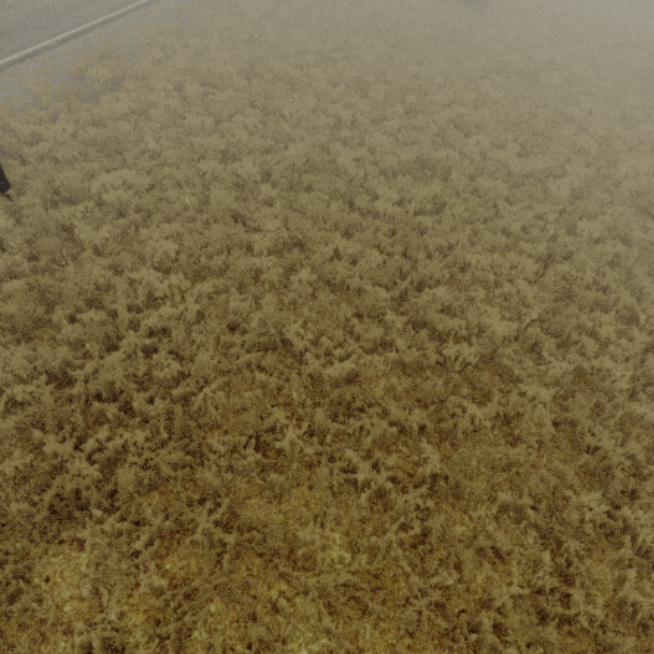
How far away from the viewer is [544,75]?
17393 millimetres

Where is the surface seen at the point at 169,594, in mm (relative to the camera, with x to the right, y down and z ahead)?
(-1743, 2984, 5775)

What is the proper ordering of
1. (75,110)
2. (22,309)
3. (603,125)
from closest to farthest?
1. (22,309)
2. (75,110)
3. (603,125)

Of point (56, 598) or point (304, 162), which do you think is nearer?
point (56, 598)

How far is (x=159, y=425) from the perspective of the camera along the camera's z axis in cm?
735

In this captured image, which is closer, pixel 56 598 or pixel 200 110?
pixel 56 598

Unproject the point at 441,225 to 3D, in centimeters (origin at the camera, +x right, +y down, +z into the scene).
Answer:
(260, -231, 1024)

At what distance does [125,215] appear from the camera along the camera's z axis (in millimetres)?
10664

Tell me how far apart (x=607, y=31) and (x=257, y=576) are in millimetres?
30190

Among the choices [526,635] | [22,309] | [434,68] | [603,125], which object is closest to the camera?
[526,635]

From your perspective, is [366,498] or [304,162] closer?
[366,498]

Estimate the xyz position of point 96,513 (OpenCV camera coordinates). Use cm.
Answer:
(-282, 227, 631)

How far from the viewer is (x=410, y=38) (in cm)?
1882

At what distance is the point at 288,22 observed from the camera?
20201mm

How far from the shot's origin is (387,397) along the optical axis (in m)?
7.32

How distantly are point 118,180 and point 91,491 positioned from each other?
7652 millimetres

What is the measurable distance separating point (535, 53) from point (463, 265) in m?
15.8

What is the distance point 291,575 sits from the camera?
6.01 m

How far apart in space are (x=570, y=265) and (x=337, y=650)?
8260mm

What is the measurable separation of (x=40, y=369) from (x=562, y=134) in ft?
50.6

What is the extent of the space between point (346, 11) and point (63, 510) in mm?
24191

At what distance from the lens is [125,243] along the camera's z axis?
10046 mm

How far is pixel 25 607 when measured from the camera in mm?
5810
